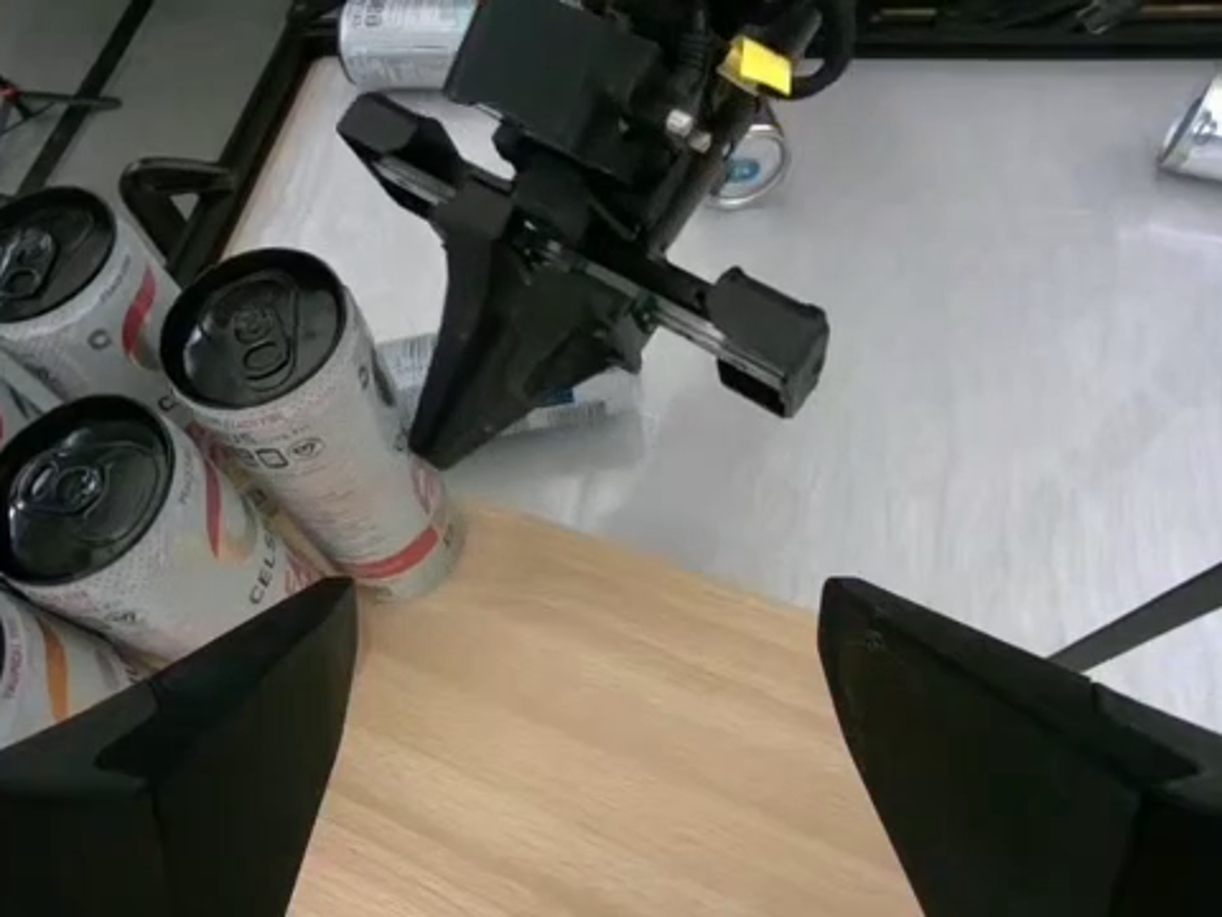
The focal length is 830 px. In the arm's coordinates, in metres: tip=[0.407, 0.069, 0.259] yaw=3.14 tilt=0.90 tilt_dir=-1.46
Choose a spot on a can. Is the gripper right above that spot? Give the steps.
Can: at (276, 370)
Spot straight below the gripper: (625, 825)
Gap right in the image ≈ -0.080 m
Gap up in the image ≈ 0.094 m
Image right, in the arm's axes = (cos(yaw), sin(yaw)) = (cos(3.14), sin(3.14)) = (-1.000, 0.002)
Image up, in the arm's axes = (-sin(yaw), cos(yaw)) = (-0.002, -1.000)
Move = gap right · image right + gap up · image up = -0.080 · (-1.000, 0.002) + 0.094 · (-0.002, -1.000) = (0.080, -0.094) m
New position = tip + move = (0.407, 0.069) + (0.080, -0.094) = (0.487, -0.025) m
Distance to move = √(0.080² + (-0.094)²) = 0.123 m
Lined up (within 0.02 m)? 0.123 ≥ 0.02, so no
